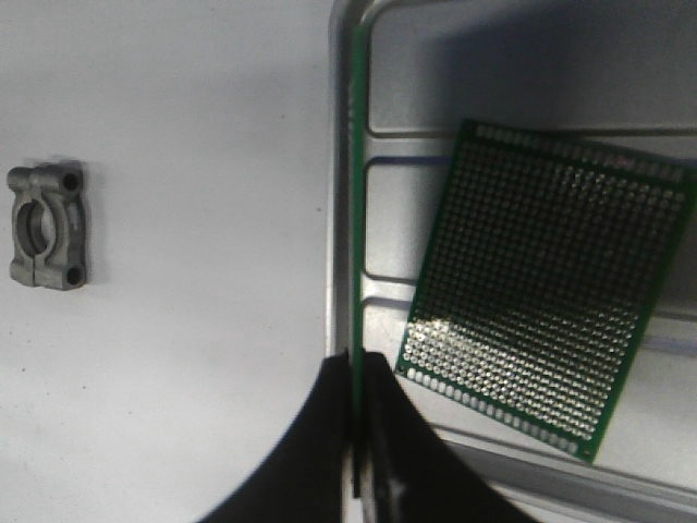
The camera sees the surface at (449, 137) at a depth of 15.7 cm.
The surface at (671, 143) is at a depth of 13.2 cm.
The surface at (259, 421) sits 20.7 cm from the camera.
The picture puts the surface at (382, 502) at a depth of 6.8 cm.
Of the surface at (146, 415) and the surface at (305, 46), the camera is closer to the surface at (305, 46).
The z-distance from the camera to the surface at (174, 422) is 23.0 cm.
